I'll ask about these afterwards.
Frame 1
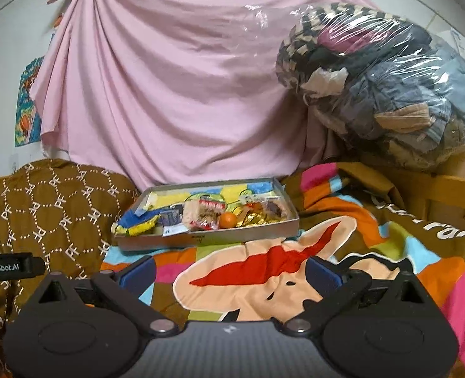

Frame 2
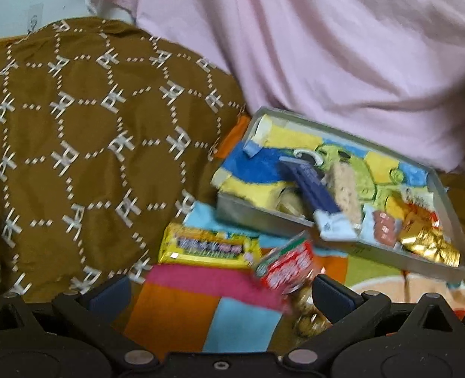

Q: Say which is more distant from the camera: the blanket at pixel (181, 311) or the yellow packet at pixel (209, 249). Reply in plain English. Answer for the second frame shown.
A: Looks like the yellow packet.
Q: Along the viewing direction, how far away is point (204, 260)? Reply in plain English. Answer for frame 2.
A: It's 27.6 cm away.
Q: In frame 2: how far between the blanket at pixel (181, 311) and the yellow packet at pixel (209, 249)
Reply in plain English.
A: Roughly 7.3 cm.
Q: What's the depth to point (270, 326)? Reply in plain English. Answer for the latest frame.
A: 24.3 cm, roughly.
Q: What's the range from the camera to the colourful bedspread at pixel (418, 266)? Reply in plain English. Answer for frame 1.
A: Around 20.2 cm.
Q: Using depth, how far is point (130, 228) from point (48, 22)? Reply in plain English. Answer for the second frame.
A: roughly 68.5 cm
